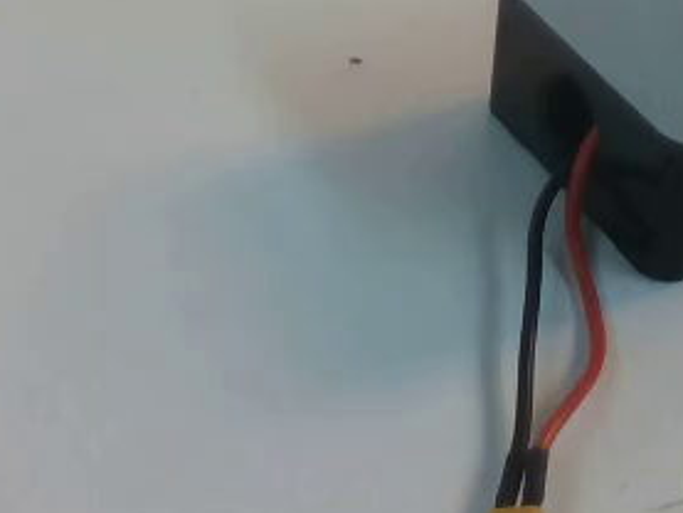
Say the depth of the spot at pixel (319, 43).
Approximately 375 millimeters.

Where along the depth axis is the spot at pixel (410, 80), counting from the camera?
Approximately 362 millimeters.

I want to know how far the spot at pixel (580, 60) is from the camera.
Approximately 306 millimeters.

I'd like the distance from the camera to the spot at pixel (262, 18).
Approximately 384 millimeters.

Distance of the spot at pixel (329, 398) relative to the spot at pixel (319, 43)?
Approximately 122 millimeters.

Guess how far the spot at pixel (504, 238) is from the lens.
Approximately 318 millimeters.

